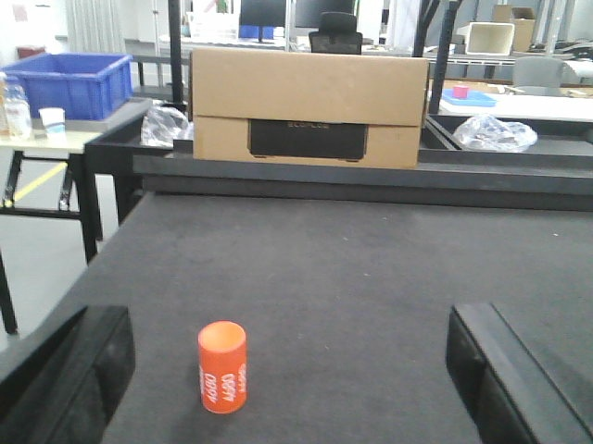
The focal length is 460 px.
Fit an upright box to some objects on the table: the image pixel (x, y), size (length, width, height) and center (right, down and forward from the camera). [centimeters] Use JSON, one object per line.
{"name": "orange cylindrical bottle", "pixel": [221, 345], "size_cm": [4.4, 3.9, 8.0], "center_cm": [-7.4, 14.8, 46.6]}

